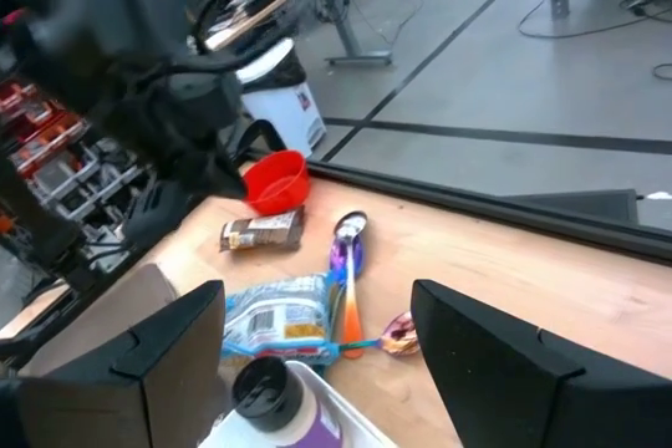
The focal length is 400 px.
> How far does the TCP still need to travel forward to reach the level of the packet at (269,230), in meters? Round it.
0.42
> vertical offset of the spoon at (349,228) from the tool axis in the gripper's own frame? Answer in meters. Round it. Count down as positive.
0.12
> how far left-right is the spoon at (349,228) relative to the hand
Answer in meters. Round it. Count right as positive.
0.07
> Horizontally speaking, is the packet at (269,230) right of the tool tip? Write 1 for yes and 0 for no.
0
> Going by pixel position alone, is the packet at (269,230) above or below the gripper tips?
above
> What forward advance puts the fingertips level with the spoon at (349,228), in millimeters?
364
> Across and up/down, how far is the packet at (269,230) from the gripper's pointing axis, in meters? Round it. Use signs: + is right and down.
(-0.02, 0.15)
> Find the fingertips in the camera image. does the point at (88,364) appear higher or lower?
lower
